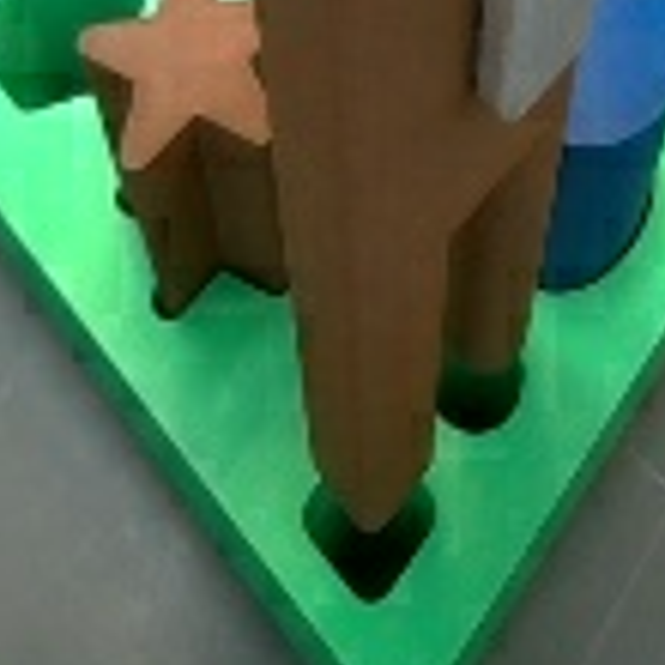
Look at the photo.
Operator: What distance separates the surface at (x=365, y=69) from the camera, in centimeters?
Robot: about 13.8 cm
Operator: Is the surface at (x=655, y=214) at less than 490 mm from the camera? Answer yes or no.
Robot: yes
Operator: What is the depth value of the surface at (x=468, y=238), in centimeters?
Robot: about 20.7 cm
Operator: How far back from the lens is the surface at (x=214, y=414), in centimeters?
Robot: about 24.9 cm
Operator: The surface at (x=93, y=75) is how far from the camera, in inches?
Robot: about 9.2 in
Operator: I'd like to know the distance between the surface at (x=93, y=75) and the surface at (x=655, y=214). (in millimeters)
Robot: about 155 mm
